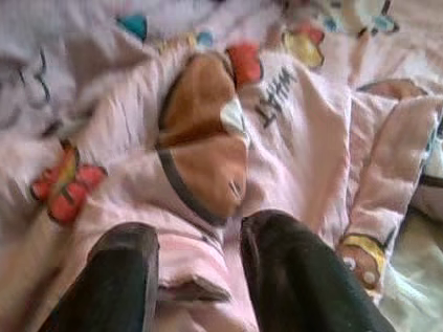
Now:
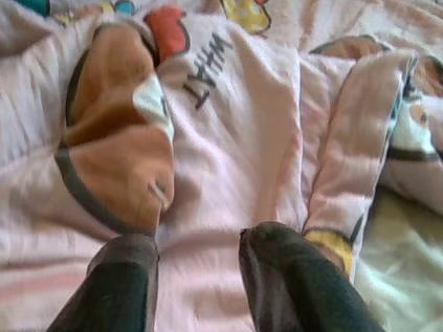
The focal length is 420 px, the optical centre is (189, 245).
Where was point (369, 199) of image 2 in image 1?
[401, 215]
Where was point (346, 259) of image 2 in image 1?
[378, 260]
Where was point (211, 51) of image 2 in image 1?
[279, 83]
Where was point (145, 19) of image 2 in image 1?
[226, 52]
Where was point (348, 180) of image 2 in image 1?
[385, 198]
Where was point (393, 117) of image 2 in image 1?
[427, 150]
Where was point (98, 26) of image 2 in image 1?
[192, 55]
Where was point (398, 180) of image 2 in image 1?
[427, 203]
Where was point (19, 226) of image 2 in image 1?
[126, 204]
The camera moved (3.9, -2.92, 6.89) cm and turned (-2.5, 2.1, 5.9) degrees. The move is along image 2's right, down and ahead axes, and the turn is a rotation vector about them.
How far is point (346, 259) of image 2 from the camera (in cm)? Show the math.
Same point in image 1: (378, 260)
Lens distortion: small
With the camera's turn undone = (378, 260) rotated by (2.5, -2.1, -5.9) degrees = (359, 223)
Parallax in y = 223 − 259 = -36 px
Pixels from centre = 223 − 245 = -22 px
Depth = (focal length × move down − pixels from centre × move ahead) ÷ parallax = (420 × (-2.92) − (-22) × 6.89) ÷ (-36) = (-1226.4 − (-151.58)) ÷ (-36) = -1074.82 ÷ (-36) = 29.9 cm
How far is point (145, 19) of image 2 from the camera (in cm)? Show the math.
Same point in image 1: (226, 52)
Lens distortion: small
With the camera's turn undone = (226, 52) rotated by (2.5, -2.1, -5.9) degrees = (190, 28)
Parallax in x = 190 − 145 = 45 px
Pixels from centre = 190 − 189 = 1 px
Depth = (focal length × move right − pixels from centre × move ahead) ÷ parallax = (420 × 3.9 − 1 × 6.89) ÷ 45 = (1638 − 6.89) ÷ 45 = 1631.11 ÷ 45 = 36.2 cm
